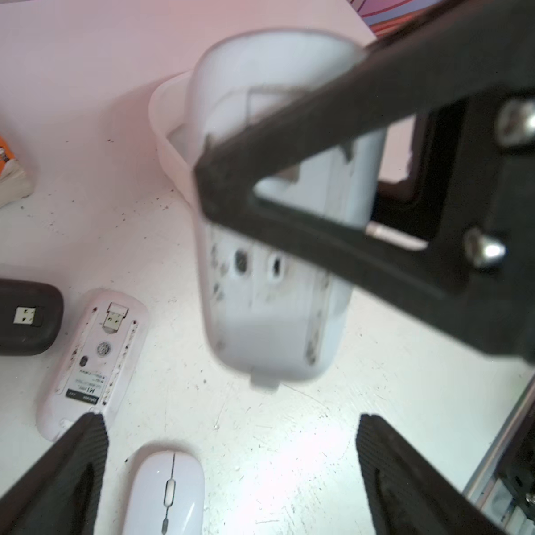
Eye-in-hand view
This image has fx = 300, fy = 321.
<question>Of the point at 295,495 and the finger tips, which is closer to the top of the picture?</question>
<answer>The finger tips</answer>
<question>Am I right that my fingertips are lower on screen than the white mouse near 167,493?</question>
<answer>Nope</answer>
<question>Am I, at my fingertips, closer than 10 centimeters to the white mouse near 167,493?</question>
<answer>Nope</answer>
